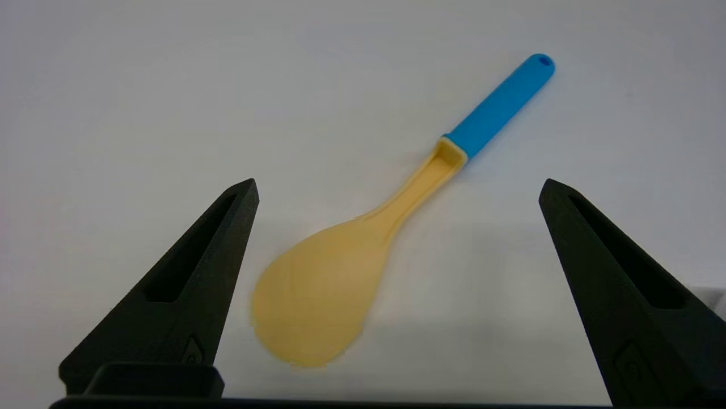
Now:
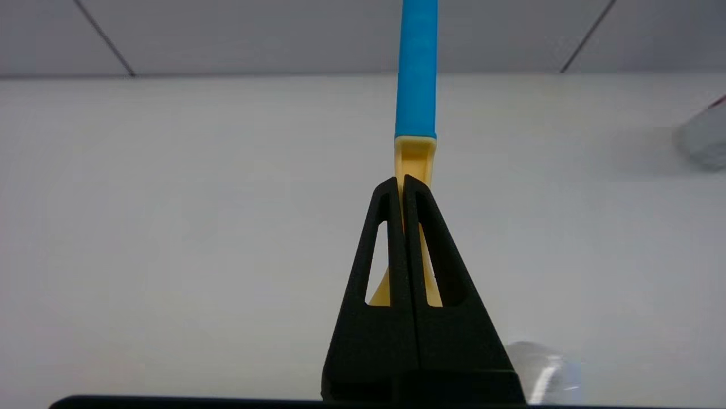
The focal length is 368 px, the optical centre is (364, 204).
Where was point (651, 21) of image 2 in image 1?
out of view
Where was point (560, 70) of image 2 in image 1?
out of view
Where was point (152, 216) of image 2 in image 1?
[118, 86]
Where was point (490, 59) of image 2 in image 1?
out of view
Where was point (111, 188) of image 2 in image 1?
[60, 48]
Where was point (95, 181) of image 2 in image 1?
[36, 38]
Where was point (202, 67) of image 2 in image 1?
out of view
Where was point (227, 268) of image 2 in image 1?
[226, 158]
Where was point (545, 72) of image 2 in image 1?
out of view
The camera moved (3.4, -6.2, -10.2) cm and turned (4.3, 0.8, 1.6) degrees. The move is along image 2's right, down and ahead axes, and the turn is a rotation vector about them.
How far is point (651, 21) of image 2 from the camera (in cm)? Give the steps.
Match in image 1: out of view, so can't triangulate
Estimated depth ≈ 33.6 cm
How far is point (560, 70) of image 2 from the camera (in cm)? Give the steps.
Match in image 1: out of view, so can't triangulate
Estimated depth ≈ 39.1 cm
